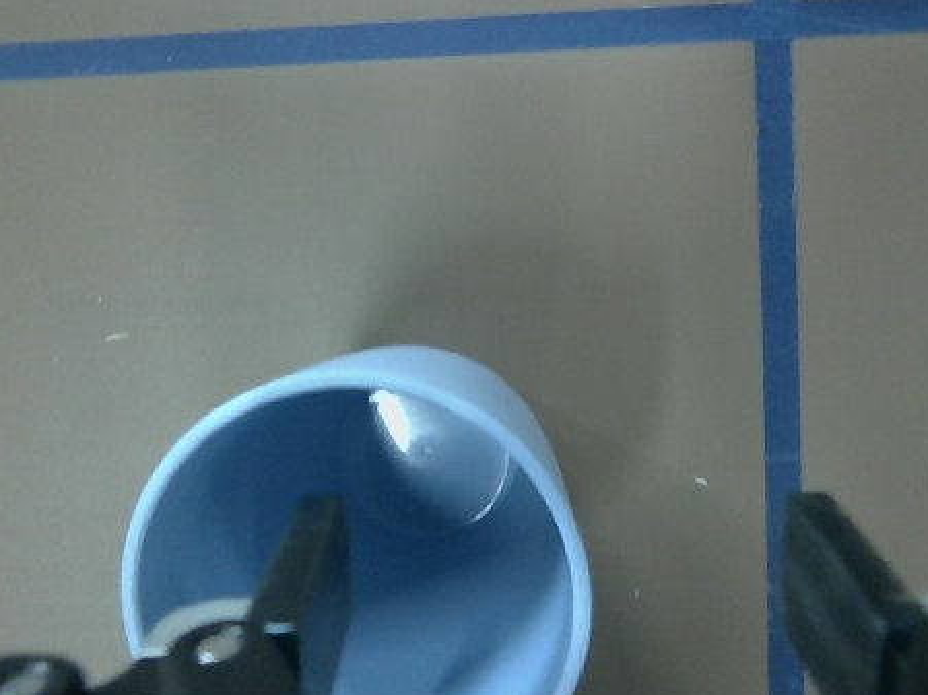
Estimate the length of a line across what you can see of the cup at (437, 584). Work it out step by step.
Real size: about 7.9 cm
Opposite edges: (182, 438), (581, 667)
Size in the image = sqrt((581 - 182)^2 + (667 - 438)^2) = 460 px
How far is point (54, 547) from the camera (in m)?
0.26
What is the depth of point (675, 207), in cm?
24.9
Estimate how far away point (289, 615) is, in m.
0.11
